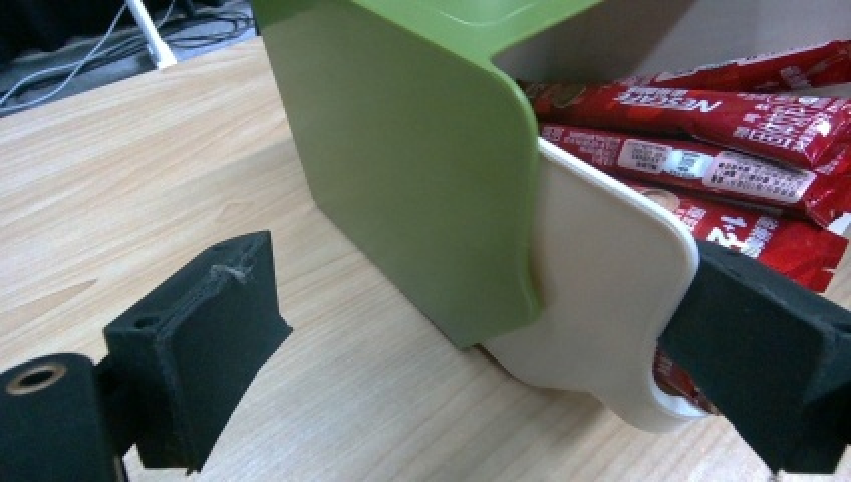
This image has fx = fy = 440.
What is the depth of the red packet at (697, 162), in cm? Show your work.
Physical size: about 1.7 cm
Edge pixels: (691, 189), (702, 142)
Apparent size = sqrt((702 - 691)^2 + (189 - 142)^2) = 48 px
Distance = focal length * physical size / apparent size = 440 * 1.7 / 48 = 15.6 cm
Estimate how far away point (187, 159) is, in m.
0.27
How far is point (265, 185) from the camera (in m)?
0.26
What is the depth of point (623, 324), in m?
0.09
